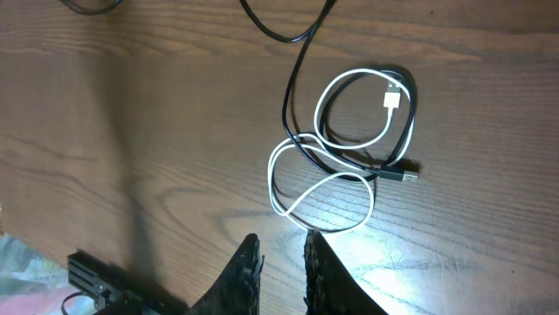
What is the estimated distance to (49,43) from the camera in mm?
529

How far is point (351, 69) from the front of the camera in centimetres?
28.3

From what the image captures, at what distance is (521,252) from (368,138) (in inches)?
6.25

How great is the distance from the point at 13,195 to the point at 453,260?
904 mm

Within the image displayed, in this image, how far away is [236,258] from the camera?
75 millimetres

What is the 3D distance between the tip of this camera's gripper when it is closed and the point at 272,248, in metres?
0.269

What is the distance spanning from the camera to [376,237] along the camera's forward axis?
292 millimetres

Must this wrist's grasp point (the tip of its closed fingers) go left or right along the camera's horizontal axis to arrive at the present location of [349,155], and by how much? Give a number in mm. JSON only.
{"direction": "right", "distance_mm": 76}

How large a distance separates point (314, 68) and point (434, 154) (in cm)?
14.5

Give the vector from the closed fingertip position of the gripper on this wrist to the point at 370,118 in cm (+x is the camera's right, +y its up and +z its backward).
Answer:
(9.3, 7.2, -18.5)

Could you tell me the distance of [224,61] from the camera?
13.87 inches

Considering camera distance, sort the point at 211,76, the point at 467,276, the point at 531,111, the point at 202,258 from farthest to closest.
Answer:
the point at 202,258
the point at 211,76
the point at 467,276
the point at 531,111

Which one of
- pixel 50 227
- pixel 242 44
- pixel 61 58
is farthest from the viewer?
pixel 50 227

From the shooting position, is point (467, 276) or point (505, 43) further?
point (467, 276)

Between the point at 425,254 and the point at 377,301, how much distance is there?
7.5 centimetres

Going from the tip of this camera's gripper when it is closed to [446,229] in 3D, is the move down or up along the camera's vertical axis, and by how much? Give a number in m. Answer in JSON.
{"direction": "down", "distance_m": 0.034}

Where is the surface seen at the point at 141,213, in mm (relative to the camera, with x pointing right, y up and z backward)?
(-223, -95, -463)

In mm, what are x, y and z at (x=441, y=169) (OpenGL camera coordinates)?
(150, -12, -257)

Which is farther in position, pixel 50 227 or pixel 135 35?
pixel 50 227

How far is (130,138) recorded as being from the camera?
45.2 cm

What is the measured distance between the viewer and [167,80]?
0.400 meters

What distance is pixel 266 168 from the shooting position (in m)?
0.342

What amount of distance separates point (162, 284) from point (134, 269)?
0.069 m

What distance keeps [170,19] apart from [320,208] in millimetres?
319

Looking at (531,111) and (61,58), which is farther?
(61,58)

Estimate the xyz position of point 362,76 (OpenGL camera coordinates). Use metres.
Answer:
(0.084, 0.078, -0.277)

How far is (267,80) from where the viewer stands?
327 millimetres
